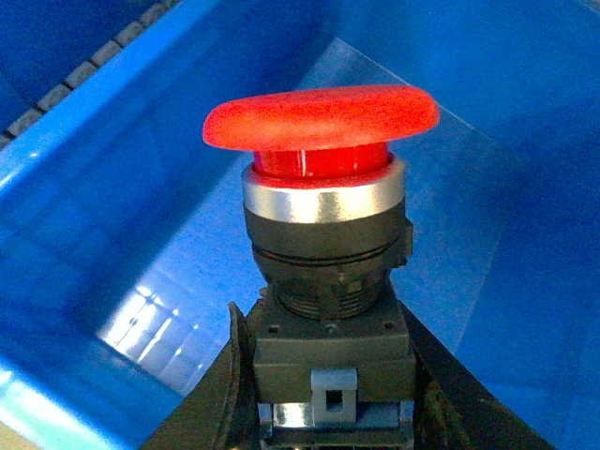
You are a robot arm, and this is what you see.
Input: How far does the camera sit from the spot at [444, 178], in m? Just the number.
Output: 0.409
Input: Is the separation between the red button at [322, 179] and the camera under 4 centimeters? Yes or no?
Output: no
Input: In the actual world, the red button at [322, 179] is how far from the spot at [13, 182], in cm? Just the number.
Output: 16.6
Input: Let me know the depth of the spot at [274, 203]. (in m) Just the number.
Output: 0.068
